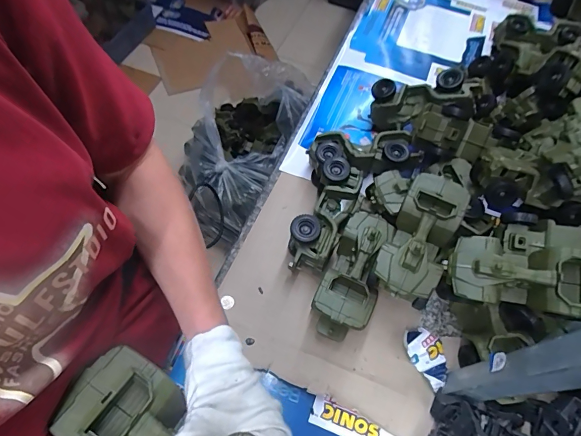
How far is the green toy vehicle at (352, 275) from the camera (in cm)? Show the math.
Endpoints: (380, 216), (327, 337)
True size ≈ 19.5 cm
Size in pixels = sqrt((380 - 327)^2 + (337 - 216)^2) = 132 px
Focal length ≈ 380 px
Distance from the camera = focal length * true size / size in pixels = 380 * 19.5 / 132 = 56.1 cm
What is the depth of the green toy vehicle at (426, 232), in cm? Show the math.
Endpoints: (451, 179), (396, 294)
True size ≈ 17.5 cm
Size in pixels = sqrt((451 - 396)^2 + (294 - 179)^2) = 127 px
Distance from the camera = focal length * true size / size in pixels = 380 * 17.5 / 127 = 52.4 cm
